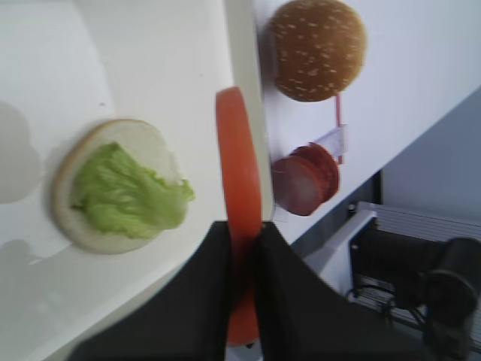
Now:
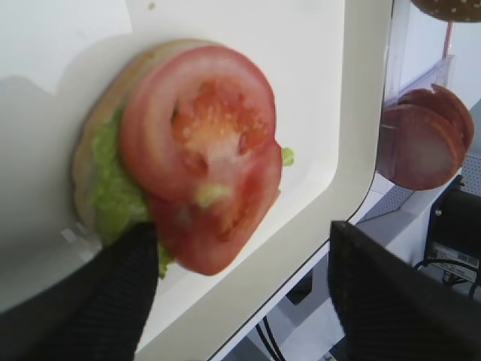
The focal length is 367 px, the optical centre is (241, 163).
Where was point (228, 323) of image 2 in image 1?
hidden
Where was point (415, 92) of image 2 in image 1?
[299, 148]
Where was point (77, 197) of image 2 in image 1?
[55, 201]
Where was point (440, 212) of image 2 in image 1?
[356, 246]
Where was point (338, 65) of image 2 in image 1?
hidden
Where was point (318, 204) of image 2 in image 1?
hidden
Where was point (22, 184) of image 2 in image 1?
[26, 193]
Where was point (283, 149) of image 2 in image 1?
[189, 180]
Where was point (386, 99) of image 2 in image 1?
[272, 152]
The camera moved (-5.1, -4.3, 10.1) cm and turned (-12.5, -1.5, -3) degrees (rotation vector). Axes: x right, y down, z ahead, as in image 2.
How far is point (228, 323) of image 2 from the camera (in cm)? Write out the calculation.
In image 1: hidden, so can't triangulate
Depth by eye ≈ 19.1 cm
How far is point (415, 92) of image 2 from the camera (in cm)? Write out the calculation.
In image 1: (299, 148)
Lens distortion: small
With the camera's turn undone = (299, 148) rotated by (12.5, 1.5, 3) degrees = (314, 69)
Shift in x = 314 − 415 = -101 px
Pixels from centre = 314 − 241 = 73 px
Depth = (focal length × move right − pixels from centre × move ahead) ÷ shift = (367 × (-5.1) − 73 × 10.1) ÷ (-101) = (-1871.7 − 737.3) ÷ (-101) = -2609 ÷ (-101) = 25.8 cm
